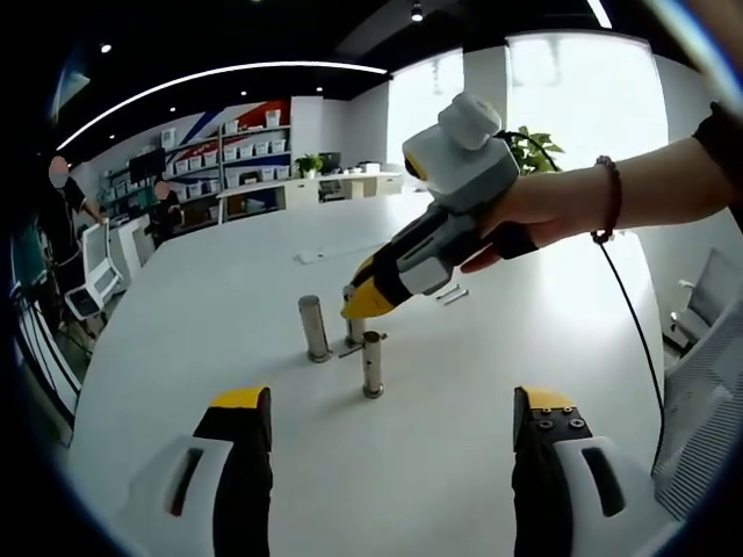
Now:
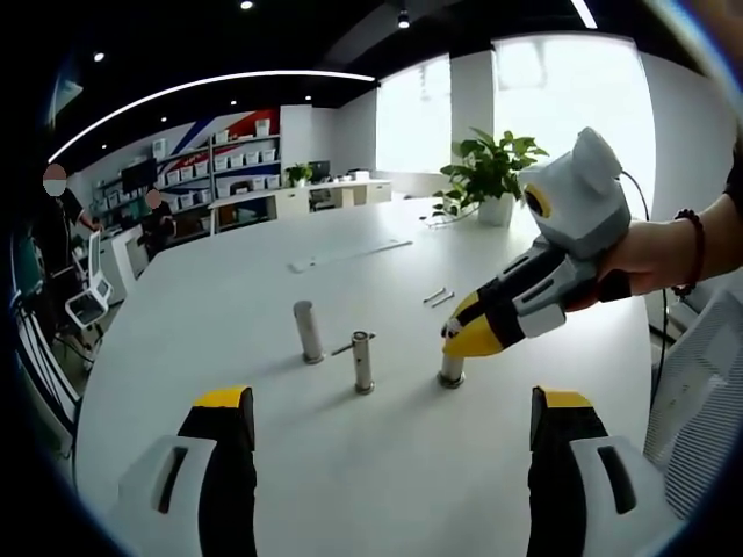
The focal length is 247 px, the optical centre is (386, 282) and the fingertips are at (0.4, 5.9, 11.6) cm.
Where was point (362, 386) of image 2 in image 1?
[371, 389]
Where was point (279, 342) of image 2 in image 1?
[284, 339]
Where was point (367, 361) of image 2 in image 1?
[378, 363]
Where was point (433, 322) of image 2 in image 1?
[445, 320]
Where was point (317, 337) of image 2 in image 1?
[323, 334]
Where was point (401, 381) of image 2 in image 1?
[410, 383]
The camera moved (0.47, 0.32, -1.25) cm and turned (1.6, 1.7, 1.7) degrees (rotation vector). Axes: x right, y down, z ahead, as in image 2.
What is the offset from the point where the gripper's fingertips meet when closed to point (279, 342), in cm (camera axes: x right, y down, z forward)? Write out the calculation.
Match in image 1: (284, 339)
Lens distortion: small
With the camera's turn undone = (284, 339) rotated by (-1.6, -1.7, -1.7) degrees = (276, 350)
Shift in y = 350 - 342 = 8 px, too small to triangulate
Depth ≈ 26.7 cm
Right of the camera ≈ -12.7 cm
Down from the camera ≈ 7.2 cm
From the fingertips = (right, down, depth) - fingertips = (-12.7, 7.2, 26.7) - (0.4, 5.9, 11.6) = (-13.1, 1.3, 15.1) cm
If I closed now, would that point be between the fingertips? no
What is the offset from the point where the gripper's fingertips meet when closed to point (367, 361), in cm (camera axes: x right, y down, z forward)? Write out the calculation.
Match in image 1: (378, 363)
Lens distortion: small
With the camera's turn undone = (378, 363) rotated by (-1.6, -1.7, -1.7) degrees = (373, 371)
Shift in y = 371 - 361 = 10 px
Pixels from centre = 371 - 282 = 89 px
Depth = (focal length × move down - pixels from centre × move ahead) / shift = (247 × 0.32 - 89 × (-1.25)) / 10 = (79.04 - (-111.25)) / 10 = 190.29 / 10 = 19.0 cm
Right of the camera ≈ -1.5 cm
Down from the camera ≈ 6.3 cm
From the fingertips = (right, down, depth) - fingertips = (-1.5, 6.3, 19.0) - (0.4, 5.9, 11.6) = (-1.9, 0.4, 7.4) cm
If I closed now, would that point be between the fingertips? no
